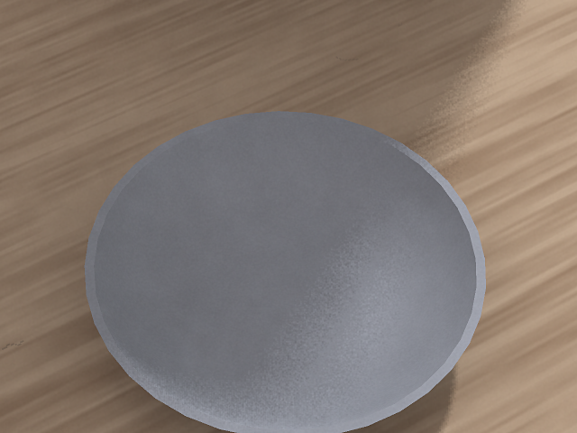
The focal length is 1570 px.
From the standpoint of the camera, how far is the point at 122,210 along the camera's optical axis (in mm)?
516

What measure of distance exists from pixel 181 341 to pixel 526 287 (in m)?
0.118

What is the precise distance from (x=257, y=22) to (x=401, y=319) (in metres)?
0.147

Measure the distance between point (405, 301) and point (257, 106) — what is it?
0.334 ft

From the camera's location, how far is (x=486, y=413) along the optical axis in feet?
1.631

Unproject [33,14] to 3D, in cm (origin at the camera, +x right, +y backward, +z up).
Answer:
(-9.7, -59.8, 7.7)

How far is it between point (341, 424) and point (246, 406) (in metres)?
0.035

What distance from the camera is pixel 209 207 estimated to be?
0.535 m

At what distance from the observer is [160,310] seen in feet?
1.674

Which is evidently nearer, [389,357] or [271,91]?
[389,357]

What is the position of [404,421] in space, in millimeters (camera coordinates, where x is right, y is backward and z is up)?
(37, -494, -65)

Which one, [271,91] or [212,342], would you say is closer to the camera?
[212,342]

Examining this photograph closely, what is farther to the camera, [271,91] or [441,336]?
[271,91]

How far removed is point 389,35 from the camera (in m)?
0.596

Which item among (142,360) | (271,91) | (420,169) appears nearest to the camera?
(142,360)

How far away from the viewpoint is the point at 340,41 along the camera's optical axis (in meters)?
0.594

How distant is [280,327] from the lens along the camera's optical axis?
510mm

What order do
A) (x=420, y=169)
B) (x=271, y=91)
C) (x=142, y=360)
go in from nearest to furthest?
(x=142, y=360)
(x=420, y=169)
(x=271, y=91)

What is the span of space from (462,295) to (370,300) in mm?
33

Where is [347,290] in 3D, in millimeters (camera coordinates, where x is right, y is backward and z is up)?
(20, -520, -24)

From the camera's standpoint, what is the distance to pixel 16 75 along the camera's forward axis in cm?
57.9

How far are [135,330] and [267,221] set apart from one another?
66 millimetres

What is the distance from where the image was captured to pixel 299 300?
516mm
